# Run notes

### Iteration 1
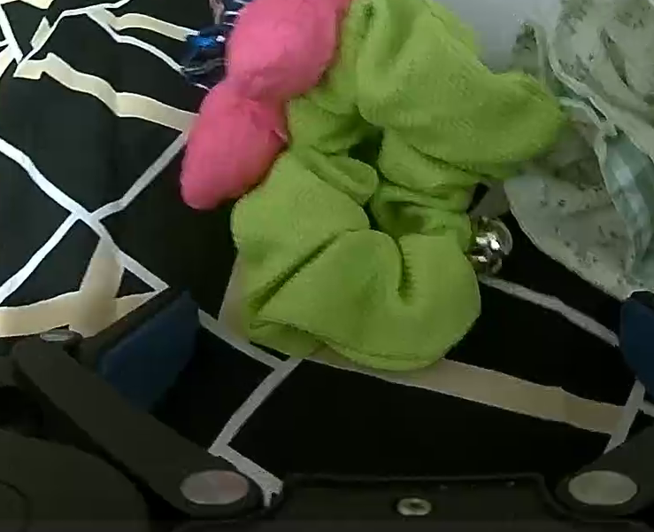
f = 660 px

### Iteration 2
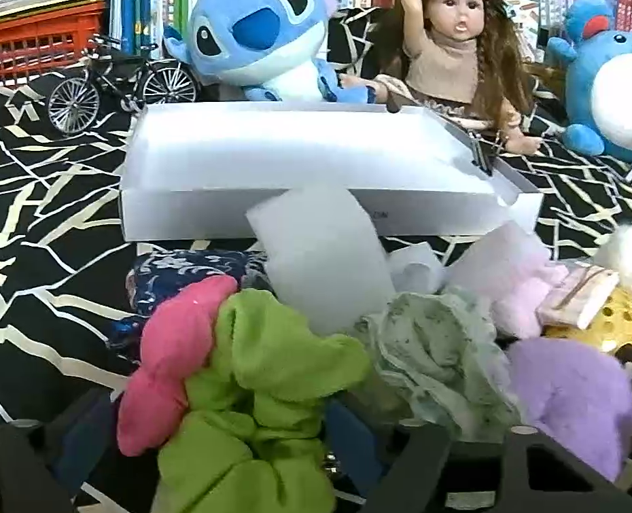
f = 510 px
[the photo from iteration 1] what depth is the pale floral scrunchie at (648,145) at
~132 millimeters
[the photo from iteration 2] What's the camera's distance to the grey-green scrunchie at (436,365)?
~169 millimeters
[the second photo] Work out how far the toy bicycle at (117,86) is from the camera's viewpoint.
~517 millimeters
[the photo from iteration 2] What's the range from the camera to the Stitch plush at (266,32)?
~459 millimeters
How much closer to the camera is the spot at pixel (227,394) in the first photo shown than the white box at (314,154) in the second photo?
301 millimeters
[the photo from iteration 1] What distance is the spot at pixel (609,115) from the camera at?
~133 millimeters
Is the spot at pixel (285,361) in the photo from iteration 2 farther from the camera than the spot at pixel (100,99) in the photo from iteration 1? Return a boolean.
false
